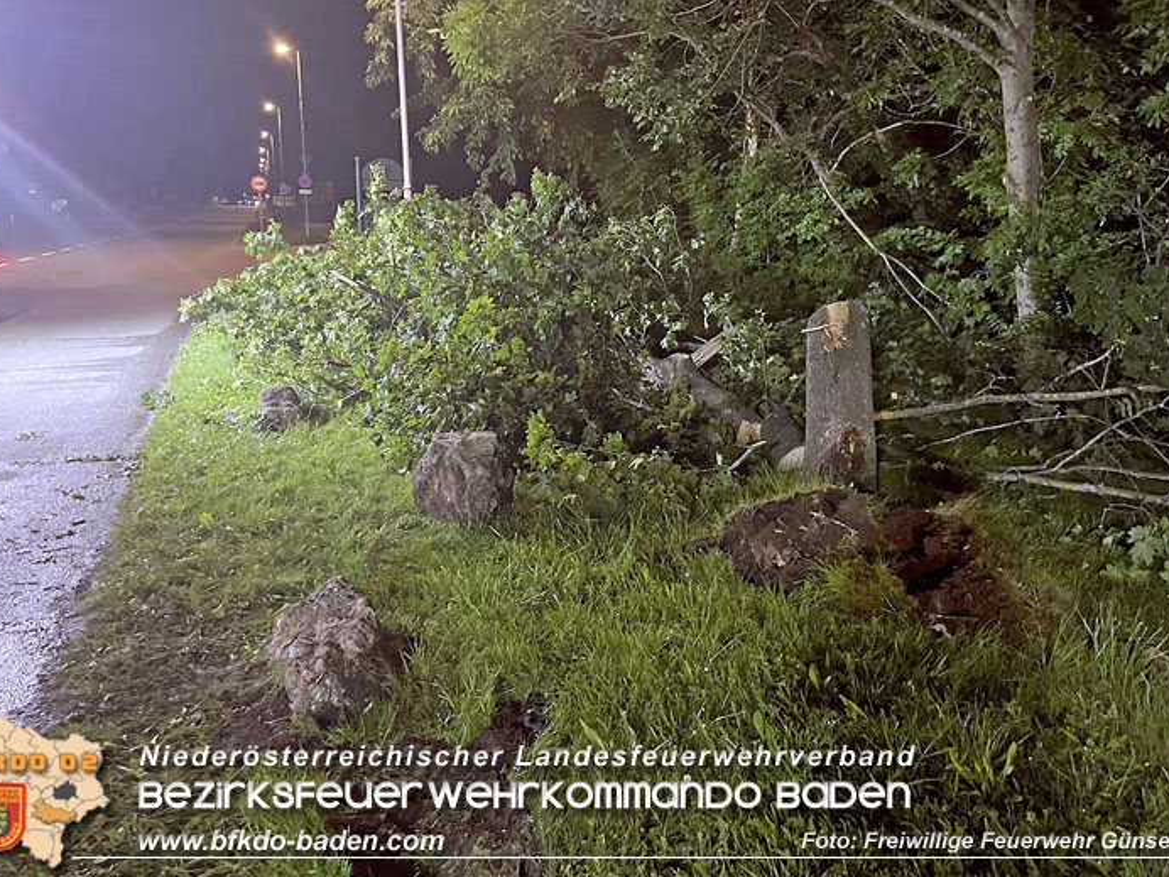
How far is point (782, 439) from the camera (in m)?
5.51
